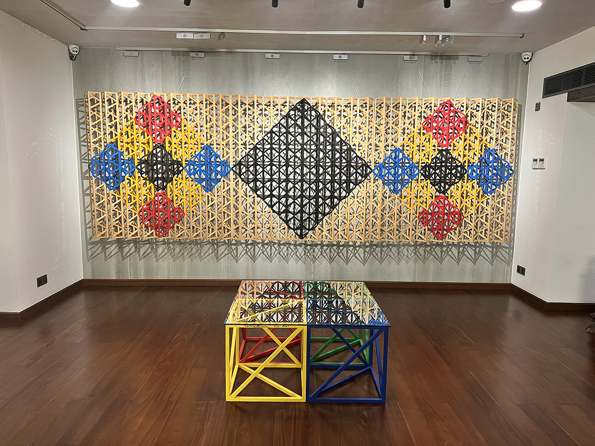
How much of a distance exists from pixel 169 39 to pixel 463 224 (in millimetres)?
4119

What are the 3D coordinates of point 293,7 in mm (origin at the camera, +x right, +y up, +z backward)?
(-33, 1905, -3656)

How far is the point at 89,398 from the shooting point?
2707 mm

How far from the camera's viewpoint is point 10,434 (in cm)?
232

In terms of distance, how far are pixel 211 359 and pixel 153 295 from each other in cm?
197

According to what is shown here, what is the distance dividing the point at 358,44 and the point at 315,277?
113 inches

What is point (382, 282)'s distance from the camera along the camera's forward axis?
17.7 ft

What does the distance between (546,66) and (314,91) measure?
2669mm

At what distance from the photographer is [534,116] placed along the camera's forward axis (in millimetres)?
4953

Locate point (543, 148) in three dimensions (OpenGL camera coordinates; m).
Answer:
(2.83, 0.86, -4.76)

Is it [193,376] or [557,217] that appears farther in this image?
[557,217]

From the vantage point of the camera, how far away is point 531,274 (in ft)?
16.3

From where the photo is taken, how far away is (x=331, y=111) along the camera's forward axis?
16.6 ft

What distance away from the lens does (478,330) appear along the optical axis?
13.0 ft

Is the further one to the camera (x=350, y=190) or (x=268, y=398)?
(x=350, y=190)

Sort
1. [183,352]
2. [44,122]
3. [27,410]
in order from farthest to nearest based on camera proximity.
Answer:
[44,122] > [183,352] > [27,410]

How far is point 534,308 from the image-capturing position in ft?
15.3

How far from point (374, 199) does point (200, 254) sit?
91.6 inches

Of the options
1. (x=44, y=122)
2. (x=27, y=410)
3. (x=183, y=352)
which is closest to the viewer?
(x=27, y=410)

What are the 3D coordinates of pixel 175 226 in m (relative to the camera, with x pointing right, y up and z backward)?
(-1.51, -0.04, -5.14)

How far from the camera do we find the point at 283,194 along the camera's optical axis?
517 cm

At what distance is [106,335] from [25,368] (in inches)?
28.7
